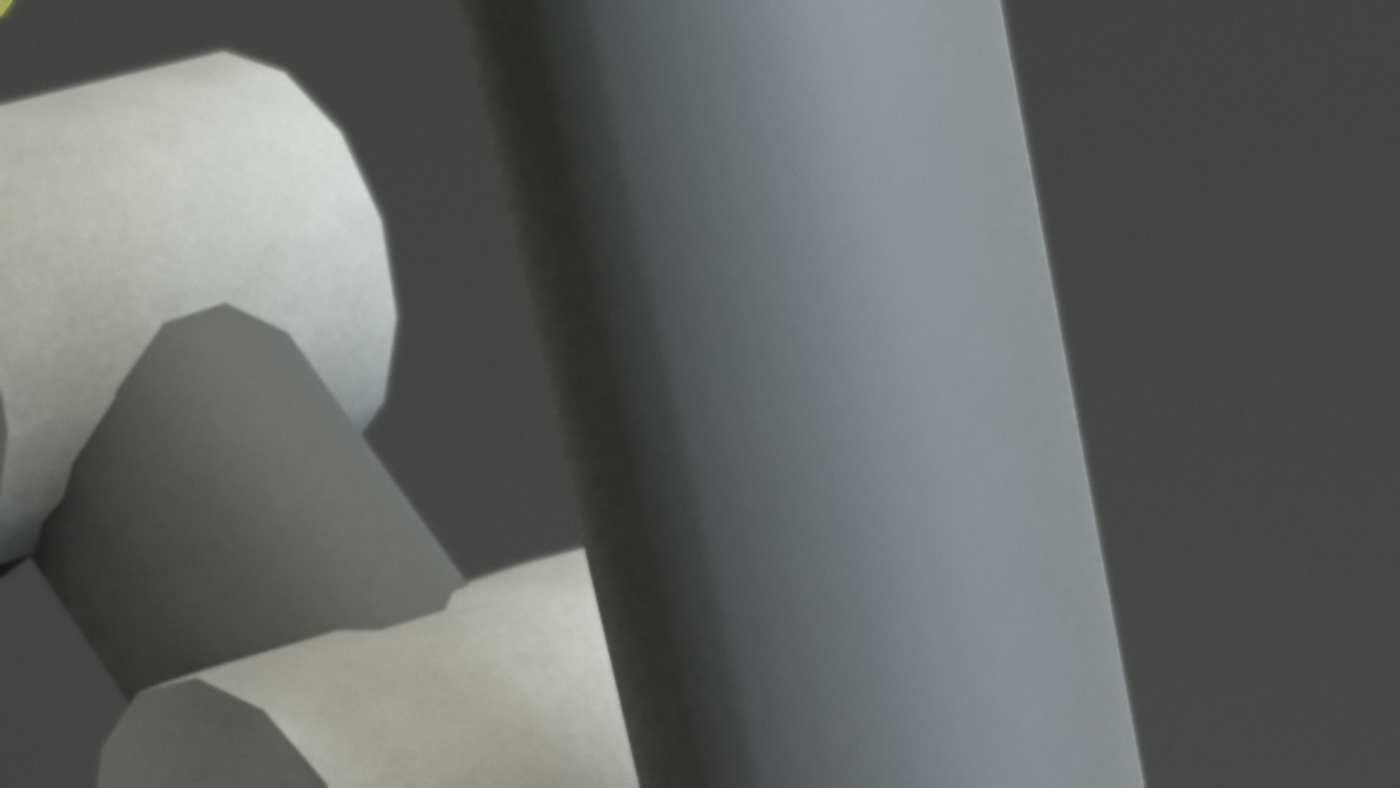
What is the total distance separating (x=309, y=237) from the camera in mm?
1043

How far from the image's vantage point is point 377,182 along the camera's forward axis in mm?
1968

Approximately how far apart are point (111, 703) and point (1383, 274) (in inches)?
21.50

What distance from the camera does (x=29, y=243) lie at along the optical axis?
1.01m

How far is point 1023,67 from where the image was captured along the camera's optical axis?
6.905 feet

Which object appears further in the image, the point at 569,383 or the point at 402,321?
the point at 402,321

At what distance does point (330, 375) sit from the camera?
3.455 ft

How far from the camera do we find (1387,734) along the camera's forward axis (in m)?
1.50

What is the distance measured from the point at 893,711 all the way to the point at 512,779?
0.16 metres

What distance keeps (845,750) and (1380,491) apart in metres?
0.87

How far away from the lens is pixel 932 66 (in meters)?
0.79

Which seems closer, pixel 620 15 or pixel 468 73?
pixel 620 15

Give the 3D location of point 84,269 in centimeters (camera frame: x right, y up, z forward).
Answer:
(-11.4, 2.3, 101.2)

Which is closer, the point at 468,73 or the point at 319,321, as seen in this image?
the point at 319,321

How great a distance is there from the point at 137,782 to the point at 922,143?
266 mm

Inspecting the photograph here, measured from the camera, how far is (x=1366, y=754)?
58.49 inches

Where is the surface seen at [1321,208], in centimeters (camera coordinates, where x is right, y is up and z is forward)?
(22.1, 6.6, 193.9)

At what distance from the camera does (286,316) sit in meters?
1.04

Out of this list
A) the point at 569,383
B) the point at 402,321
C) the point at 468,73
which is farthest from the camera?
the point at 468,73

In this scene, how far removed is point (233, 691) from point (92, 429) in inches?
2.87

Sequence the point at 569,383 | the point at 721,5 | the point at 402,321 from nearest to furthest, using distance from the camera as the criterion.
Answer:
the point at 721,5 < the point at 569,383 < the point at 402,321

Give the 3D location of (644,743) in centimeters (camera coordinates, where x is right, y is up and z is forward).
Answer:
(-0.9, -5.5, 85.3)

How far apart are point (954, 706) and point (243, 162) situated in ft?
0.87
